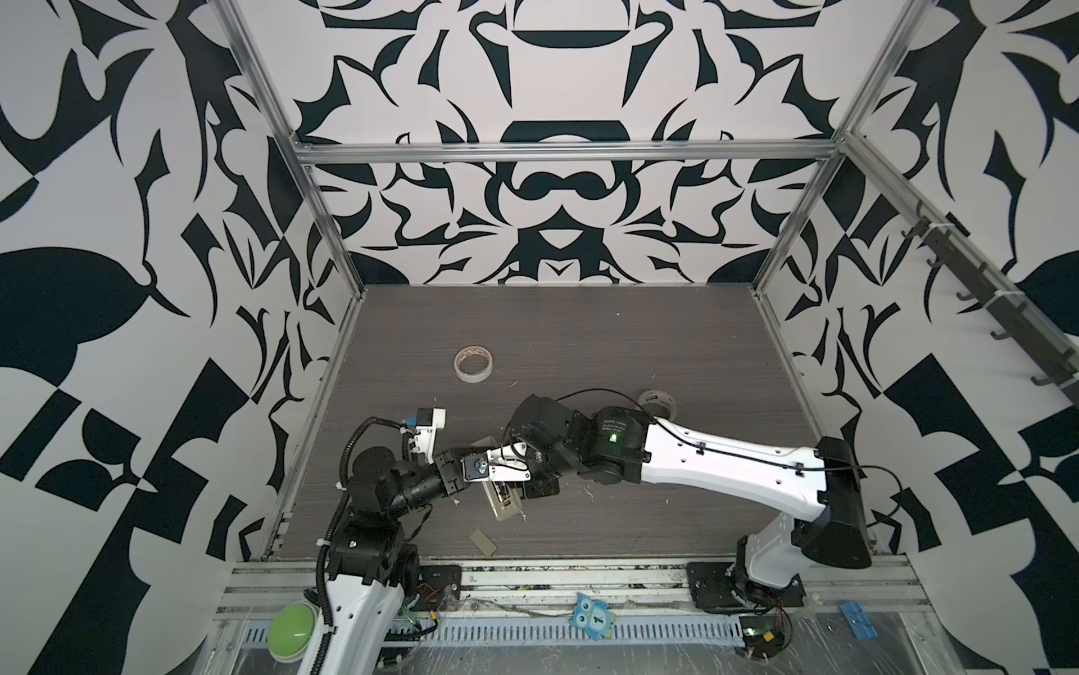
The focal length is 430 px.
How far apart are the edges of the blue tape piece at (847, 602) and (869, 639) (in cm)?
5.4
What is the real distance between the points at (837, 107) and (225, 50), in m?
1.201
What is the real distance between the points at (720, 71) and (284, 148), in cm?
91.9
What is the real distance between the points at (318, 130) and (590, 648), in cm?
113.4
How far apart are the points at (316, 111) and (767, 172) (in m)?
1.022
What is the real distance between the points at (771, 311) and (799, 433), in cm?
39.1
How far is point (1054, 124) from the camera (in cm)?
56.0
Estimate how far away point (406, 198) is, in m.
1.051
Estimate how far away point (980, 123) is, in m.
0.703
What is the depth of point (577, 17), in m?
0.766
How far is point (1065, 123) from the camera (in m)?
0.547
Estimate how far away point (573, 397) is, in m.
0.608
